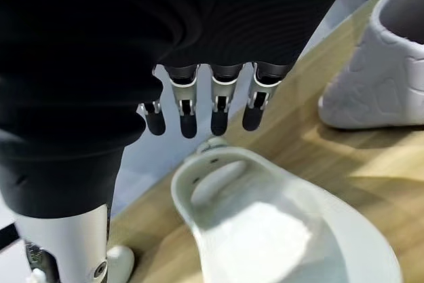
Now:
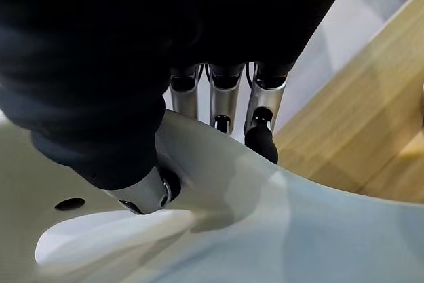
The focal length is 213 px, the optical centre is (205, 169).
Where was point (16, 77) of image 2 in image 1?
on the gripper
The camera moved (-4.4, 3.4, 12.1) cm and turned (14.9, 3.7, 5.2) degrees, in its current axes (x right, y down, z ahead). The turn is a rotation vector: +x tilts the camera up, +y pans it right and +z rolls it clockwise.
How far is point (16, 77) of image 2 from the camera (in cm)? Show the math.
In image 1: it moves with the camera, so can't triangulate
Estimated depth ≈ 4.3 cm
